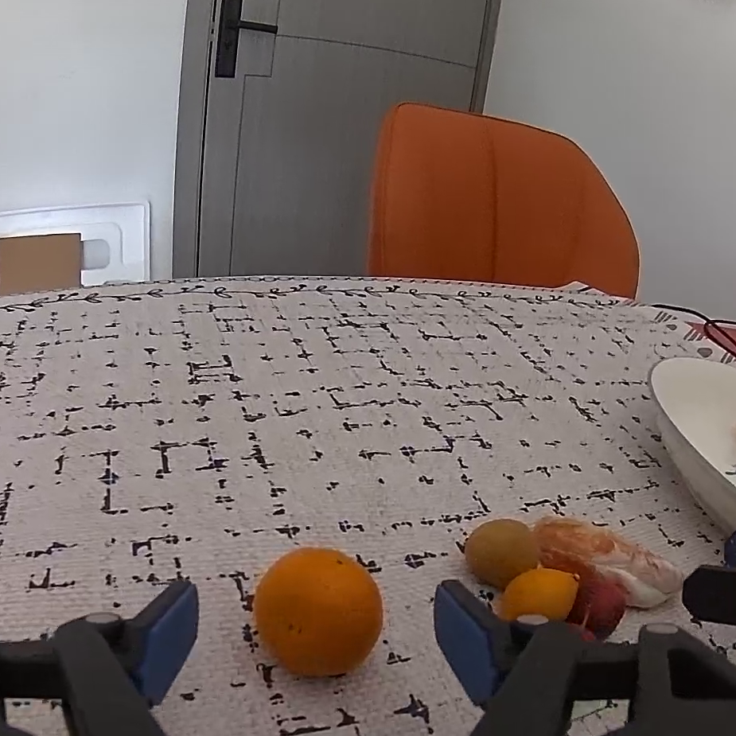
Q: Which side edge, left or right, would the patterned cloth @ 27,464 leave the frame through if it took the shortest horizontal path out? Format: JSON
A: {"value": "left"}
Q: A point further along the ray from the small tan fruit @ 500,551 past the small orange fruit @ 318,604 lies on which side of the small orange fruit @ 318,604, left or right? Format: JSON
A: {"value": "left"}
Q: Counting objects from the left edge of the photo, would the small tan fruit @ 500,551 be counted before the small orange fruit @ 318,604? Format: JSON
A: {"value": "no"}
